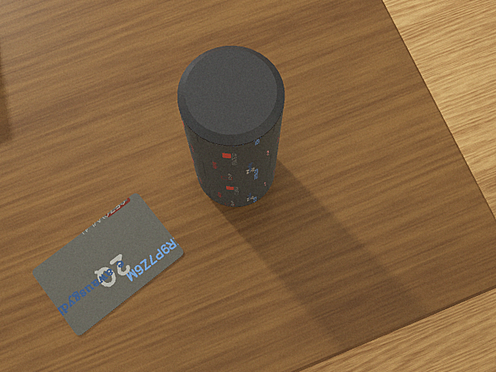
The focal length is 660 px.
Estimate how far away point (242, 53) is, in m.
0.33
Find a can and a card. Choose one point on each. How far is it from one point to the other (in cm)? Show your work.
Can: pixel (232, 122), depth ≈ 31.5 cm
Card: pixel (107, 263), depth ≈ 43.1 cm
Difference across the image ≈ 11.8 cm
Depth difference = 43.1 − 31.5 = 11.6 cm
Total distance = √(difference across the image² + depth difference²) = √(11.8² + 11.6²) = 16.5 cm
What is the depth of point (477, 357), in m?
1.12
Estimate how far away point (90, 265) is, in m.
0.43
